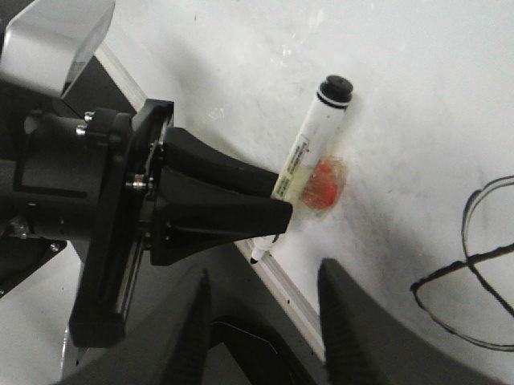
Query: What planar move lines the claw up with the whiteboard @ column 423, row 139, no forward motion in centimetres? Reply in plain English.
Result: 7.4 cm to the right and 2.7 cm up, roughly.
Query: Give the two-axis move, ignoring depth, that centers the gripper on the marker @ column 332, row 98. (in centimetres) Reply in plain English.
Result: Move the gripper 3.4 cm to the right and 4.4 cm up.
